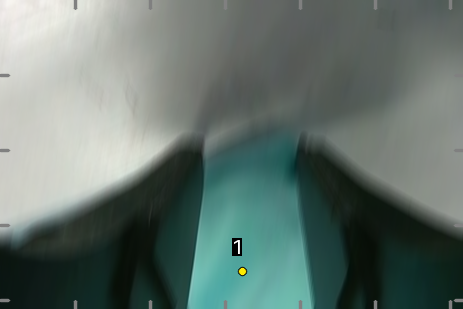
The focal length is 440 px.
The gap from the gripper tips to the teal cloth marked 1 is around 69mm.
